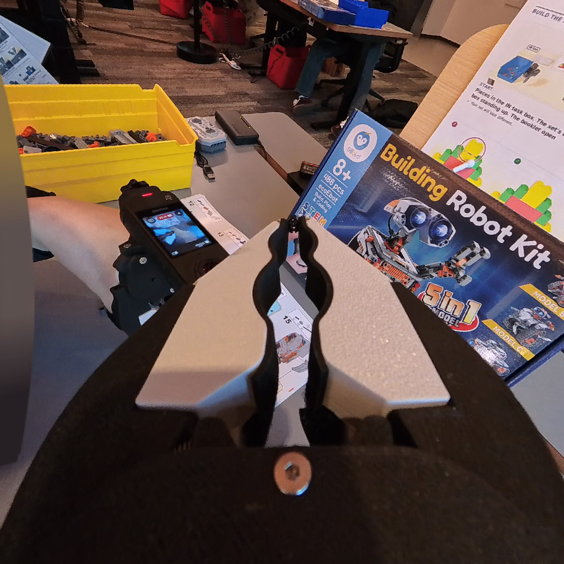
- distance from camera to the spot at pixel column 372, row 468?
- Around 5.3 cm
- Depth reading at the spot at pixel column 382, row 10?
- Around 184.8 cm
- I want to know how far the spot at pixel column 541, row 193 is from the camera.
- Around 32.3 cm
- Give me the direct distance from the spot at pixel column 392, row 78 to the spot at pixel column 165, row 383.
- Around 466.9 cm
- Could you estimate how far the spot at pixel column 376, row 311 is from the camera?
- Around 8.6 cm
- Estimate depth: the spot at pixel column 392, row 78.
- Around 369.7 cm
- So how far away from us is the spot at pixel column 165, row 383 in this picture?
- Around 7.2 cm
